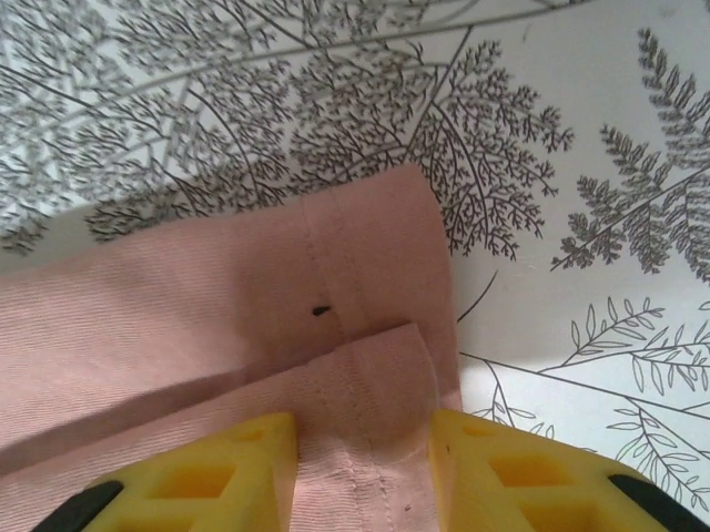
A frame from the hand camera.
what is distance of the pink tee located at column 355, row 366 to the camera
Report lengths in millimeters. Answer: 89 mm
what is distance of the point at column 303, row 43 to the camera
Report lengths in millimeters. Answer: 92 mm
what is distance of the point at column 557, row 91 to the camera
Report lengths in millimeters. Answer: 95 mm
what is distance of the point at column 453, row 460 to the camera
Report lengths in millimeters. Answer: 72 mm
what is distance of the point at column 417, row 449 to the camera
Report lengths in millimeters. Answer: 93 mm
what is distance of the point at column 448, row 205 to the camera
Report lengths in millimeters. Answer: 100 mm
